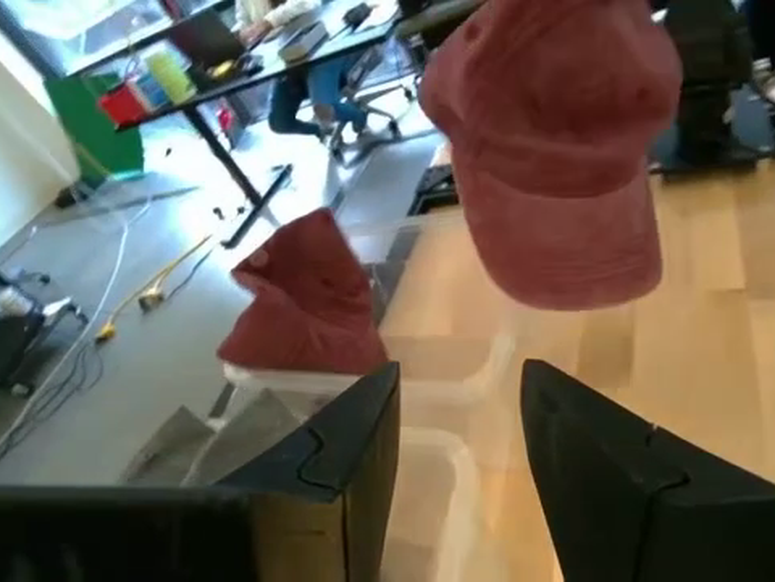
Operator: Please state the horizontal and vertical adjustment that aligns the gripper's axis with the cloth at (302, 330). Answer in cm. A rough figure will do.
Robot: Left: 10 cm; down: 12 cm.
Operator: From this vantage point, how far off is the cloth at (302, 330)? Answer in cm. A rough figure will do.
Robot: Roughly 43 cm.
